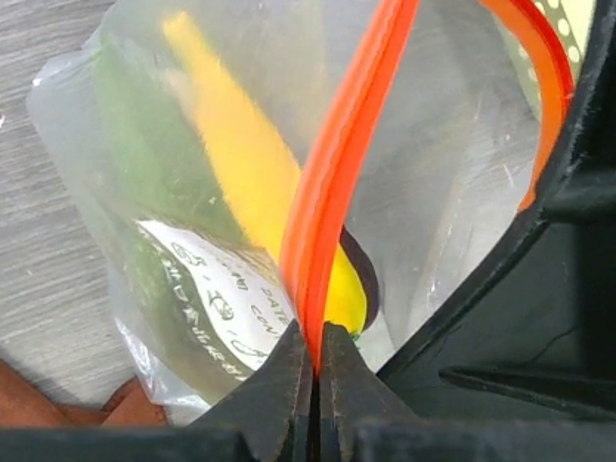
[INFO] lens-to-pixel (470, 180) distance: 372 mm
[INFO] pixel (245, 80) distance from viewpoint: 341 mm
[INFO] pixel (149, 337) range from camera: 342 mm
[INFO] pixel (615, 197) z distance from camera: 92 mm
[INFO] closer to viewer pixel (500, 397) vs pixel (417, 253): Pixel (500, 397)
